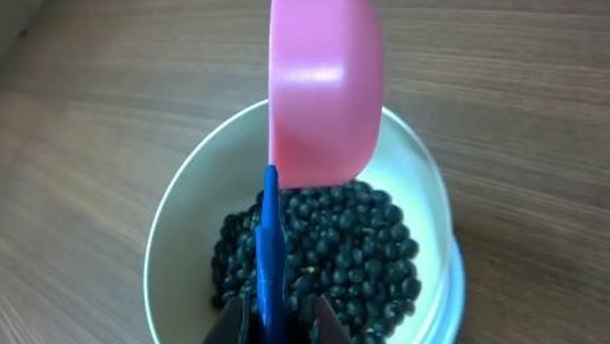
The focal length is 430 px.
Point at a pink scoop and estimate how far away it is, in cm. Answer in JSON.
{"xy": [325, 60], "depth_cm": 13.1}
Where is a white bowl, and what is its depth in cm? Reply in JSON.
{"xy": [215, 186], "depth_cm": 27.8}
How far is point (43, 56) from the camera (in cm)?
68.5
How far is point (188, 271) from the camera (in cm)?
26.3
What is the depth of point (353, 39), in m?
0.134
